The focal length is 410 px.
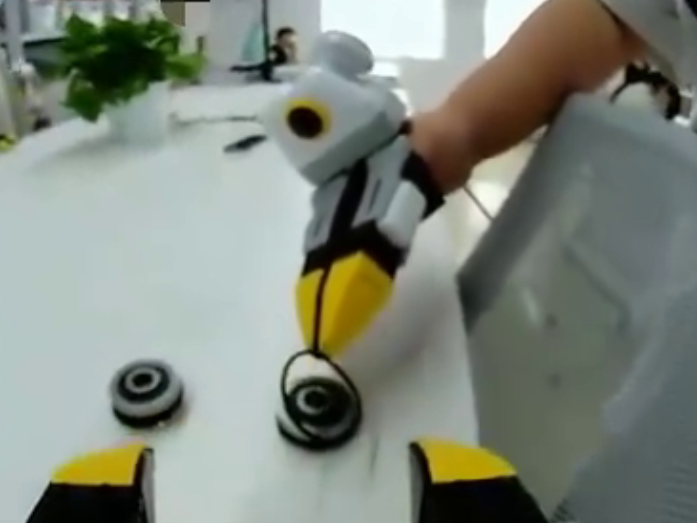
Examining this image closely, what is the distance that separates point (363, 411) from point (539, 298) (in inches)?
6.22

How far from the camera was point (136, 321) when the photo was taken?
10.46 inches

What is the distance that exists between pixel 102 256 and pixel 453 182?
12.82 inches

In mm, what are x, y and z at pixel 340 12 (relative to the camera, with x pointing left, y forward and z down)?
(-25, 4301, -3020)

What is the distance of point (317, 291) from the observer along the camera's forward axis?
0.660 feet

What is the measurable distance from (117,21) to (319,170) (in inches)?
27.99

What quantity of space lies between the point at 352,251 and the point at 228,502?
0.451 ft

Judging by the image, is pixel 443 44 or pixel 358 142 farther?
pixel 443 44

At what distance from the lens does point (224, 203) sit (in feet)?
1.532

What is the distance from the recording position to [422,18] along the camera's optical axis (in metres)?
4.179

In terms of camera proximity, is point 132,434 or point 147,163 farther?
point 147,163

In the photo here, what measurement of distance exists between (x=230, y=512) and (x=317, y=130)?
0.706 feet

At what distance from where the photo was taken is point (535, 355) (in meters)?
0.257

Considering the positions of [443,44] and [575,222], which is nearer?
[575,222]

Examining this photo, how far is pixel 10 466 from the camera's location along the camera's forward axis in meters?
0.142

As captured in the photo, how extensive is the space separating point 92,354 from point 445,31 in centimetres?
504.3

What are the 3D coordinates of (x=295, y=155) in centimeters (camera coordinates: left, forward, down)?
(3.3, 25.4, -6.8)

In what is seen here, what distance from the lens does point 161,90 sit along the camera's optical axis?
0.744m

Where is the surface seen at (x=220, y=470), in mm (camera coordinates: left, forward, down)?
(60, 176, 105)

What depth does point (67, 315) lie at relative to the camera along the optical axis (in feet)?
0.854

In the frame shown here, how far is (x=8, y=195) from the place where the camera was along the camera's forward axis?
486 millimetres

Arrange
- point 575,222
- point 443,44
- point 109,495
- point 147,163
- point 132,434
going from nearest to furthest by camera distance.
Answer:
point 109,495 → point 132,434 → point 575,222 → point 147,163 → point 443,44

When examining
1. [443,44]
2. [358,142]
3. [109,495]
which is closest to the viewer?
[109,495]
